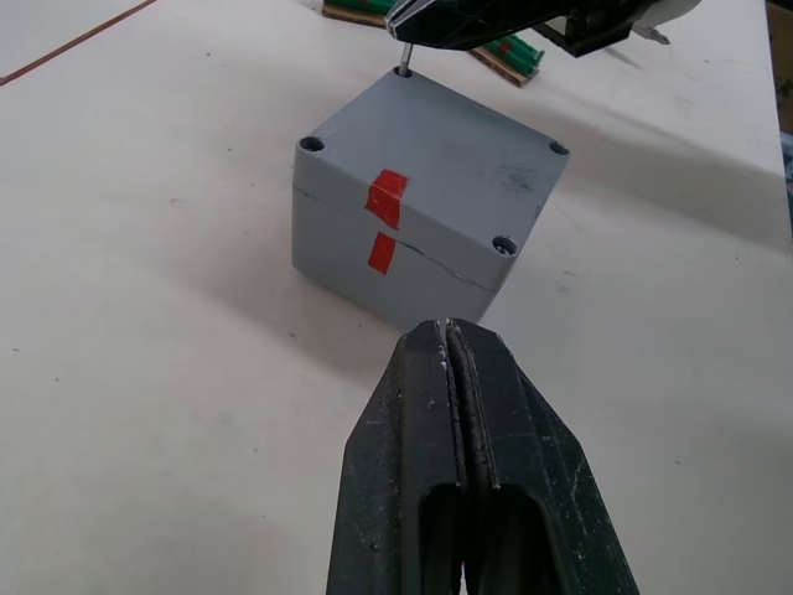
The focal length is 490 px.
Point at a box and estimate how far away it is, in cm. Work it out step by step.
Location: (423, 189)
Edge pixels: (298, 141), (517, 254)
Span in the image = √((517 − 298)² + (254 − 141)²) = 246 px
Actual span ≈ 7.5 cm
Depth = focal length × actual span / span in the image = 490 × 7.5 / 246 = 14.9 cm
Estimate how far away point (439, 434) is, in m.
0.063
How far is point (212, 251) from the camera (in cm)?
18.6
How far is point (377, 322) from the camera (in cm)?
18.4
